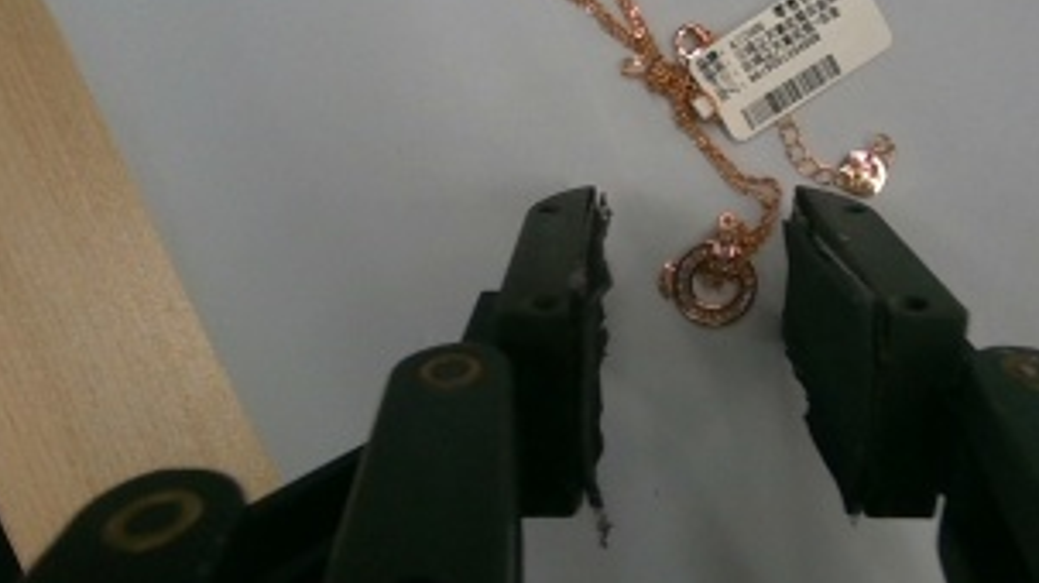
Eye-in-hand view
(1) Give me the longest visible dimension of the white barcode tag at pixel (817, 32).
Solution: I'd put the white barcode tag at pixel (817, 32) at 3.0 cm.
